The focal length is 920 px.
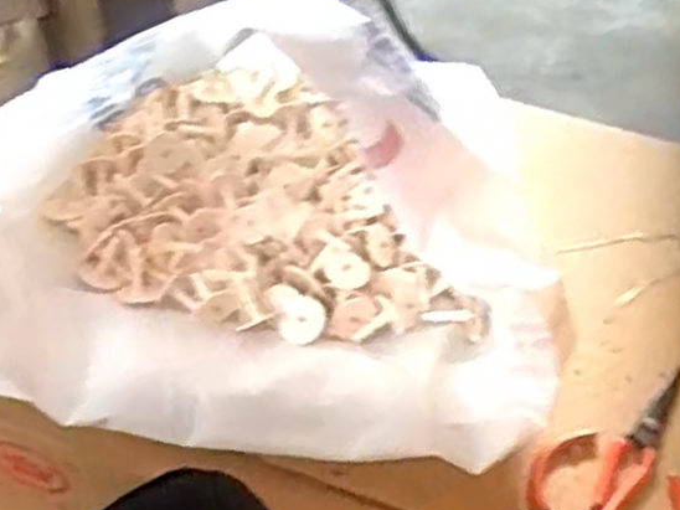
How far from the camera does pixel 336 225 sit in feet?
2.401

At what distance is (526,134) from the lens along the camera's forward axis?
0.822 metres

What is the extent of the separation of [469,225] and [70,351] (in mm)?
293

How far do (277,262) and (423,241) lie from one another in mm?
170

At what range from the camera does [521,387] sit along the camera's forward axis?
60.6cm

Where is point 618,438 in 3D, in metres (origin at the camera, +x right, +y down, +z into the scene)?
(0.197, 0.130, 0.660)

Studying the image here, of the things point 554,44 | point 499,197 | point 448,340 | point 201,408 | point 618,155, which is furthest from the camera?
point 554,44

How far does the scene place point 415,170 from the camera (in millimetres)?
563

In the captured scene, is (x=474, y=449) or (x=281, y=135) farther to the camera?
(x=281, y=135)

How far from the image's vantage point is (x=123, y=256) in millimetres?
711

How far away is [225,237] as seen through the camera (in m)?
0.733

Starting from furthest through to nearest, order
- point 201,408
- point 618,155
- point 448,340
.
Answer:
1. point 618,155
2. point 448,340
3. point 201,408

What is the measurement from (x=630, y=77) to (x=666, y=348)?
4.345 ft

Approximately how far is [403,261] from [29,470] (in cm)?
32.7

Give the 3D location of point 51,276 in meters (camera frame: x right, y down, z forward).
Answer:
(-0.217, 0.016, 0.686)

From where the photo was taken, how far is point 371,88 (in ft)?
1.744

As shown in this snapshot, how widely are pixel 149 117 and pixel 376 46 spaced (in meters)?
0.319

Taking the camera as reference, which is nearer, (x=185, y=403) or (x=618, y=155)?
(x=185, y=403)

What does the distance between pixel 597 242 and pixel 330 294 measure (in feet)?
0.801

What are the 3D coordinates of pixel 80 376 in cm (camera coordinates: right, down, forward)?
(-18.1, 8.5, 63.4)

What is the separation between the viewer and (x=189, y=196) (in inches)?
29.31

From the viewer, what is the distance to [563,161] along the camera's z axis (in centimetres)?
82.3

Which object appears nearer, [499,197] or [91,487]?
[499,197]
